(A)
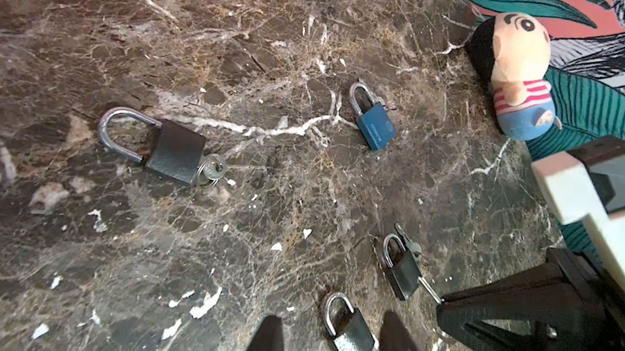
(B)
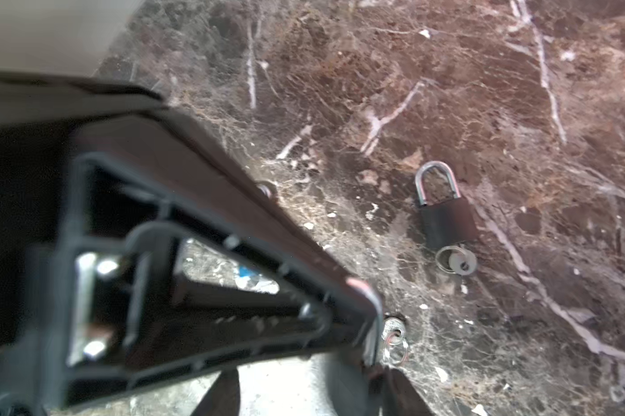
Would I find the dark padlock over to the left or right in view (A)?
left
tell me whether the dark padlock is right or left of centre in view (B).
right
